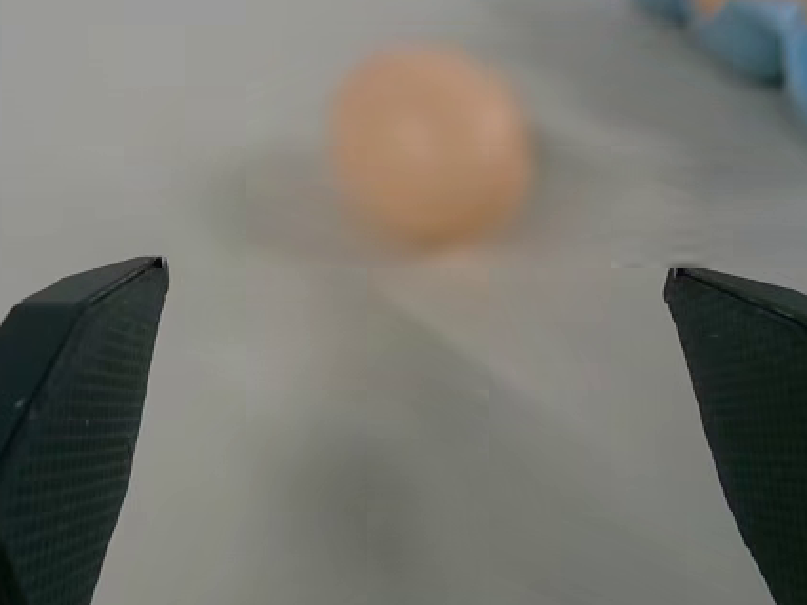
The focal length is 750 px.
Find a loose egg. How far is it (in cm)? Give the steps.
Pixel: (429, 143)
Opposite edges: (330, 149), (531, 149)
Span in pixels = 531 - 330 = 201 px
True span: about 4.3 cm
Distance = focal length * true span / span in pixels = 750 * 4.3 / 201 = 16.0 cm
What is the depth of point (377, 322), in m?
0.152
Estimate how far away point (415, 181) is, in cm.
15.5
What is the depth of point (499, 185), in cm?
15.6
